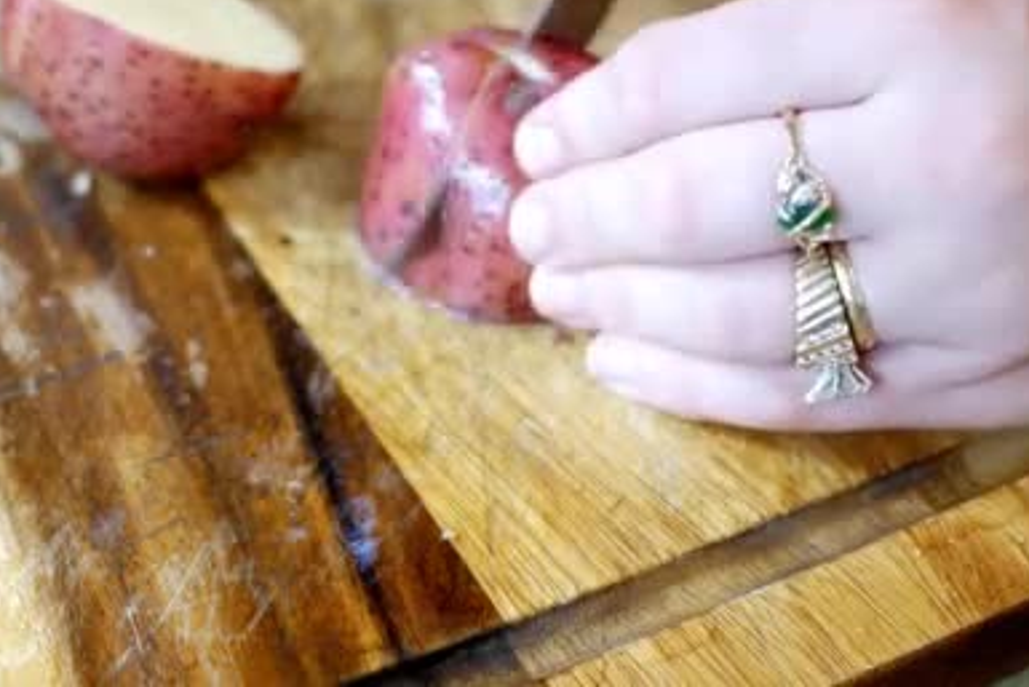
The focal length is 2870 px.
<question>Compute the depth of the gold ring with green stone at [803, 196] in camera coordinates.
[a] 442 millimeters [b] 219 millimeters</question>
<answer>[a] 442 millimeters</answer>
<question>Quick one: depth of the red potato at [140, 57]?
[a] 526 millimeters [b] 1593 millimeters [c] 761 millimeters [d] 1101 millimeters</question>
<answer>[a] 526 millimeters</answer>
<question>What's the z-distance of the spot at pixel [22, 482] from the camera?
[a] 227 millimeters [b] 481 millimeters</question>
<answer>[b] 481 millimeters</answer>
